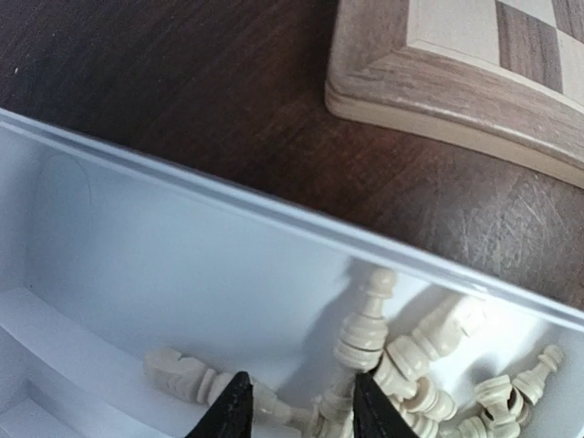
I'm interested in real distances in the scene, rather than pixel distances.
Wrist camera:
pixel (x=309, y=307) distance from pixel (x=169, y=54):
12 cm
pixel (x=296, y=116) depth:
11 cm
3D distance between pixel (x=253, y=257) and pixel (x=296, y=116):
5 cm
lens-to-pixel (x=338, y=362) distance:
10 cm
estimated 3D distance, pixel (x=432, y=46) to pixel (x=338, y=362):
11 cm
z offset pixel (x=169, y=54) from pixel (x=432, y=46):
3 cm
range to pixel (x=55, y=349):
9 cm
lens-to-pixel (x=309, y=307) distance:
11 cm
